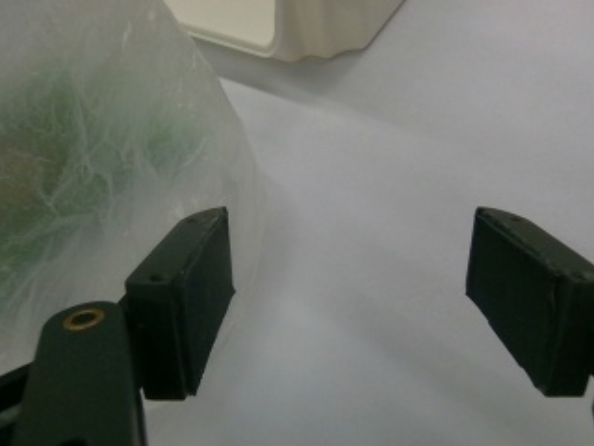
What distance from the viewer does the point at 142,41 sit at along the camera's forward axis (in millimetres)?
118

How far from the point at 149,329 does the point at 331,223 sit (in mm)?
123

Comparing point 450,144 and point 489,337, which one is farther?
point 450,144

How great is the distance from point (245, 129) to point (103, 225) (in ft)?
0.424

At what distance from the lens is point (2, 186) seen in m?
0.084

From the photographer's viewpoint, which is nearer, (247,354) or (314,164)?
(247,354)

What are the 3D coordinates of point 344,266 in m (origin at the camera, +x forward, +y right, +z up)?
(0.173, 0.021, -0.019)

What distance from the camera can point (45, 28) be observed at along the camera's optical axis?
89mm

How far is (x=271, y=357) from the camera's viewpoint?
0.529ft

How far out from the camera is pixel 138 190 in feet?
0.397

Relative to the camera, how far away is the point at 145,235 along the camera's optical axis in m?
0.127

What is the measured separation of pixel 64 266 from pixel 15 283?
0.035 ft

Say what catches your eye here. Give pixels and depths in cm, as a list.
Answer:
- bag [54, 157]: 9.3 cm

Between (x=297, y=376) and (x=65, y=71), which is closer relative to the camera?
(x=65, y=71)

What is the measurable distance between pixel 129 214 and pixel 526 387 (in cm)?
14.2

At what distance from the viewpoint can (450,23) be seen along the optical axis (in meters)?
0.236

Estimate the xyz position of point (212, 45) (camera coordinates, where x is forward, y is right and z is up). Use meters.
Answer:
(0.270, -0.055, 0.117)

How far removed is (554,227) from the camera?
6.34 inches
